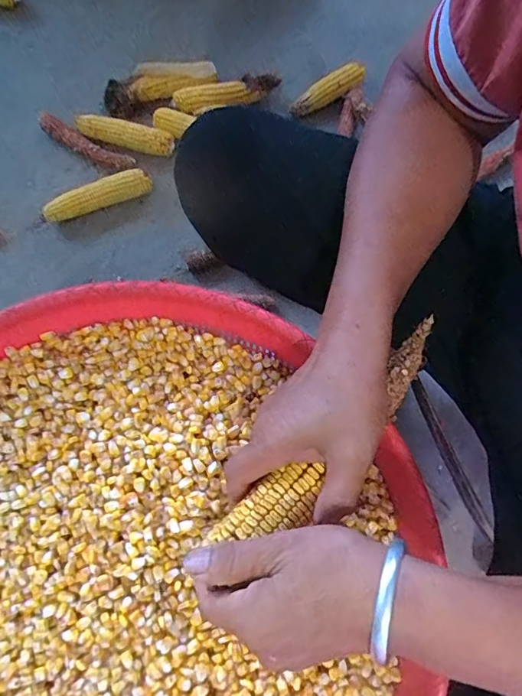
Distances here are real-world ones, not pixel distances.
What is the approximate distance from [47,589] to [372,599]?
0.259 metres

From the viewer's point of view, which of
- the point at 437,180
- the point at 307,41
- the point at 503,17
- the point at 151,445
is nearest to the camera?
the point at 503,17

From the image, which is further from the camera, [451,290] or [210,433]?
[451,290]

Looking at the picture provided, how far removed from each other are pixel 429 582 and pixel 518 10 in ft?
1.004

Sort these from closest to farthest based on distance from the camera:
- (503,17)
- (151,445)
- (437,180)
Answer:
(503,17), (437,180), (151,445)

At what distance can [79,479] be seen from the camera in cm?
36.6

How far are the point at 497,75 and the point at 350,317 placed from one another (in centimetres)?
16.9

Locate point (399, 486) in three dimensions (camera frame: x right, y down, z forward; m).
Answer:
(0.108, 0.108, 0.348)

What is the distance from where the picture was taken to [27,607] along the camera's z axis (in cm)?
34.5

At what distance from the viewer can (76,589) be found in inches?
13.56

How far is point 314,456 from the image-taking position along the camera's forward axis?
283mm

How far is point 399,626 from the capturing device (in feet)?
0.711

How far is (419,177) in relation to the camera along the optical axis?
316 millimetres

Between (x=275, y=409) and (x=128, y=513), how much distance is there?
158 mm

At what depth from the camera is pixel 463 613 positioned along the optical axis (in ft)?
0.695

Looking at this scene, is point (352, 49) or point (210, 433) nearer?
point (210, 433)

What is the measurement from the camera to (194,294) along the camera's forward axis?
36.0cm

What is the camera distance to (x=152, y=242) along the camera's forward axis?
857 mm

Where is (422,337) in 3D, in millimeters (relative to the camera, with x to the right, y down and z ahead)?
(117, -7, 323)

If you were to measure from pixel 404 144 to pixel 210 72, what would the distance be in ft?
2.386

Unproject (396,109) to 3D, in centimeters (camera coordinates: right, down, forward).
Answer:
(9.9, -17.5, 32.7)

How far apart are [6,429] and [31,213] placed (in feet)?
2.159

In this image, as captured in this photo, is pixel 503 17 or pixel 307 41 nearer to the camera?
pixel 503 17
